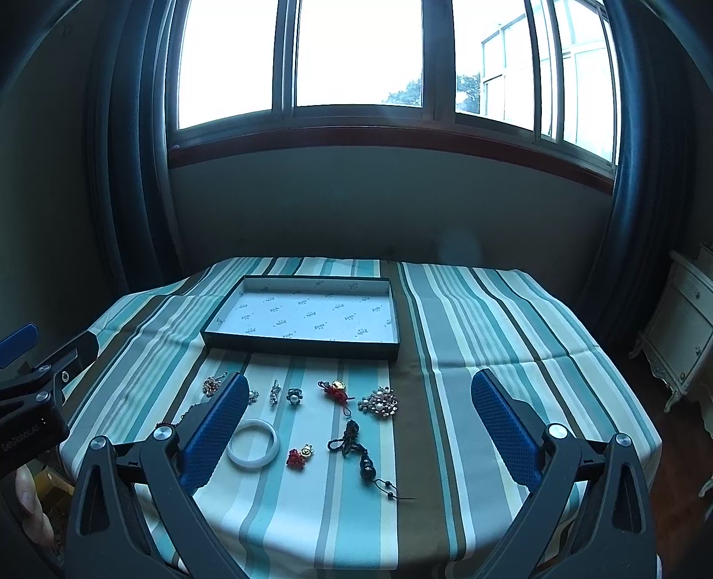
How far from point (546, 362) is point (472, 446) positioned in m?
0.235

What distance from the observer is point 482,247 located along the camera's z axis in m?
0.987

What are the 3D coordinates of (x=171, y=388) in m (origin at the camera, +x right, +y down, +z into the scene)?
(-0.294, 0.141, 0.335)

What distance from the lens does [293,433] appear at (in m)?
0.298

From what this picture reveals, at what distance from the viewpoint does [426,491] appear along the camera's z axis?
0.232 meters

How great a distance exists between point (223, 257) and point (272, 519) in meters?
1.042

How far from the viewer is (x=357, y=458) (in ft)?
0.894

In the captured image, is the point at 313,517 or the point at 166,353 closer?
the point at 313,517

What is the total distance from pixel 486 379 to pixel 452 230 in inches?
37.56

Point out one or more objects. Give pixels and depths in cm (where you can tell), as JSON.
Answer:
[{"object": "white bangle", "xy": [253, 449]}, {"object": "dark tassel cord", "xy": [361, 450]}, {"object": "empty shallow box", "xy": [303, 348], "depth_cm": 40.9}, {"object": "red charm", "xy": [297, 458], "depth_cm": 26.1}, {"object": "pearl brooch", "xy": [380, 402], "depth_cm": 33.3}, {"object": "table", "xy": [513, 339], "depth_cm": 45.1}]

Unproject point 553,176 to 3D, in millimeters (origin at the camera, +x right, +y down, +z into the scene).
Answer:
(778, -489, 807)

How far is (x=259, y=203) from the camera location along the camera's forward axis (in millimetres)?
919

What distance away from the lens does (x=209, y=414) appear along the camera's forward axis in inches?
3.04

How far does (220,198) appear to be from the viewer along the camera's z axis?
2.965 feet

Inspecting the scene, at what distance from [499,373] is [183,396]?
48.6cm

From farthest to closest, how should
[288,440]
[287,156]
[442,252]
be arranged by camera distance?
1. [442,252]
2. [287,156]
3. [288,440]

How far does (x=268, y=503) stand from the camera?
215 mm

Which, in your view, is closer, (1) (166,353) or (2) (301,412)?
(2) (301,412)
